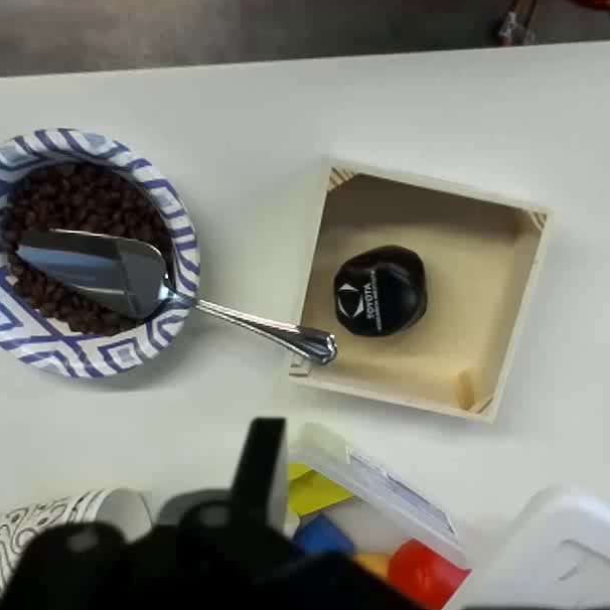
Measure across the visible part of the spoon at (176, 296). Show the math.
Real span ≈ 21.1 cm
Edges: (26, 231), (327, 363)
Span in the image = √((327 − 26)² + (363 − 231)²) = 329 px
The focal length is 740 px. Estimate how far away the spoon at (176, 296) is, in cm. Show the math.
Distance = focal length × real span ÷ span in the image = 740 × 21.1 ÷ 329 = 47.5 cm
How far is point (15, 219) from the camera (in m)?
0.47
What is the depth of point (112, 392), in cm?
51.1
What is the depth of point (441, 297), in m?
0.48
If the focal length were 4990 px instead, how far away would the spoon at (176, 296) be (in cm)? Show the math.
Distance = focal length × real span ÷ span in the image = 4990 × 21.1 ÷ 329 = 320.0 cm
